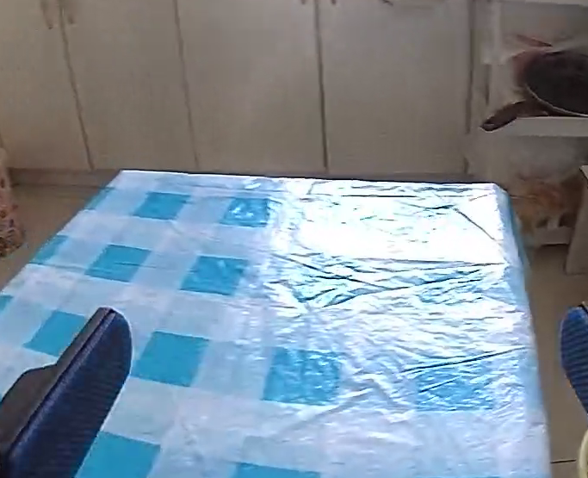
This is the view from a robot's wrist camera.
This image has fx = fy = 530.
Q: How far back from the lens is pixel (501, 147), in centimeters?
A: ~104.0cm
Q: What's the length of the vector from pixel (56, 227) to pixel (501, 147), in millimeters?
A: ~1178mm
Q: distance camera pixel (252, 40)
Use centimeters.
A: ~121.6cm
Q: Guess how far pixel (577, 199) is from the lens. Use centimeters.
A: ~103.8cm
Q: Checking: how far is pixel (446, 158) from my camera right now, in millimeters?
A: ~1285mm
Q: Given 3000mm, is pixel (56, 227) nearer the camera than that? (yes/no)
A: yes
